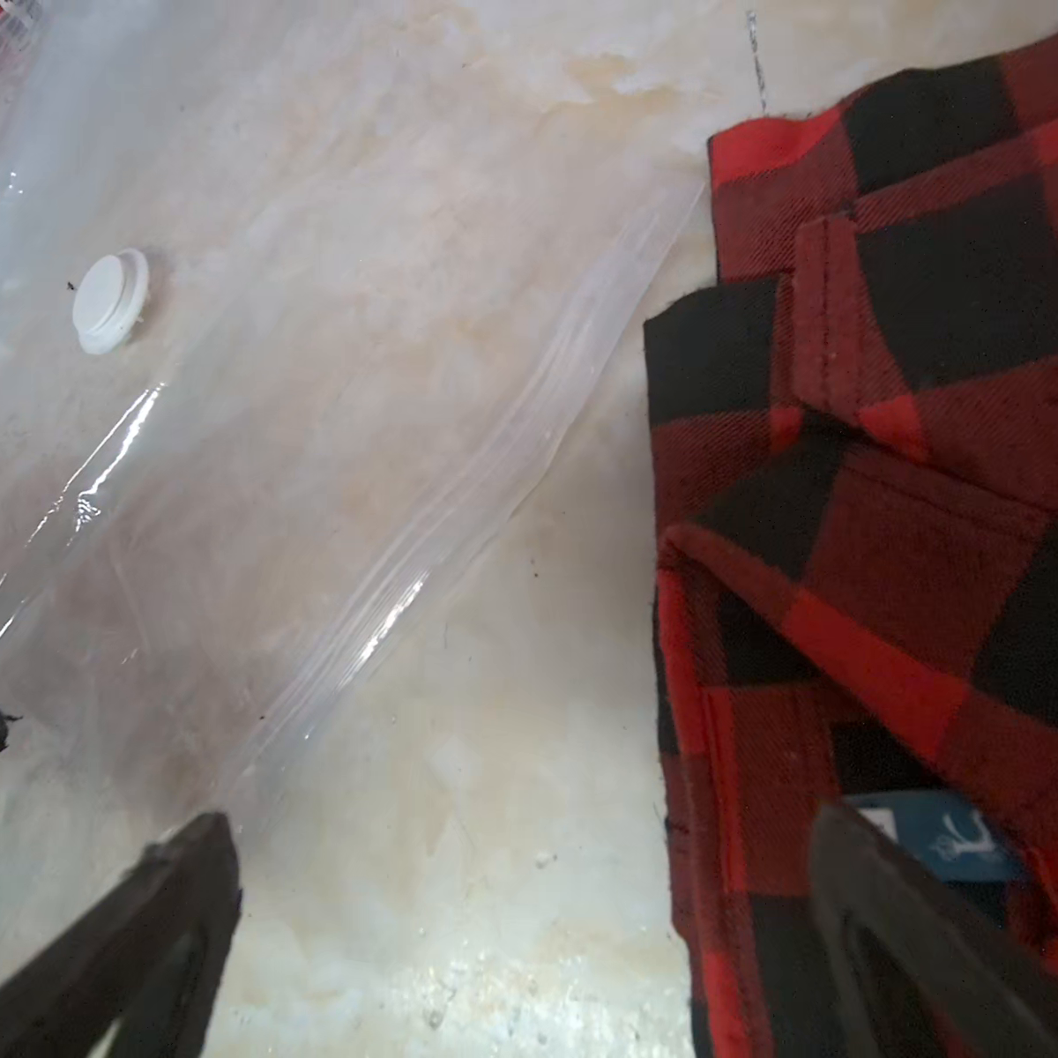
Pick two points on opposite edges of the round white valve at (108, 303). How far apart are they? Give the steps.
True size ≈ 5.3 cm
Endpoints: (98, 353), (120, 251)
Apparent size = √((120 - 98)² + (353 - 251)²) = 104 px
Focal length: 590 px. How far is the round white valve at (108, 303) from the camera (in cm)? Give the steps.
Distance = focal length · true size / apparent size = 590 · 5.3 / 104 = 30.1 cm
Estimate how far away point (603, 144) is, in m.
0.215
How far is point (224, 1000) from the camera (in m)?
0.209
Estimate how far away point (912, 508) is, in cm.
12.7
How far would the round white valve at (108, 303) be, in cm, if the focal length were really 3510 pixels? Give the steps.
Distance = focal length · true size / apparent size = 3510 · 5.3 / 104 = 178.9 cm
